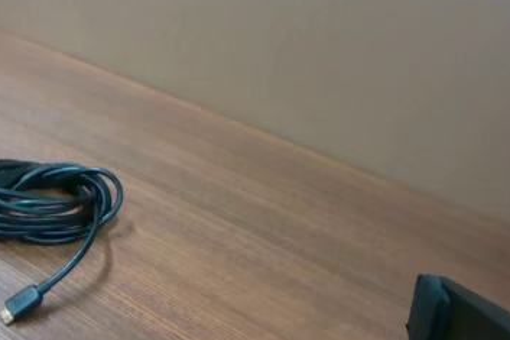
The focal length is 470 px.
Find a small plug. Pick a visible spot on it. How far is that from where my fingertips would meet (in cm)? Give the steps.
Where the fingertips would meet: pixel (195, 298), depth ≈ 9.5 cm
Small plug: pixel (25, 300), depth ≈ 30.6 cm
Ahead = object depth − fingertip depth = 30.6 − 9.5 = 21.1 cm
Right of the fingertips ≈ -11.2 cm
Down from the fingertips ≈ 7.9 cm
Distance = √(ahead² + right² + down²) = √(21.1² + (-11.2)² + 7.9²) = 25.2 cm
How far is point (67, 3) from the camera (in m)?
0.754
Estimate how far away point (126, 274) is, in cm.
36.1
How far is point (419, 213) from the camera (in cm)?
54.0
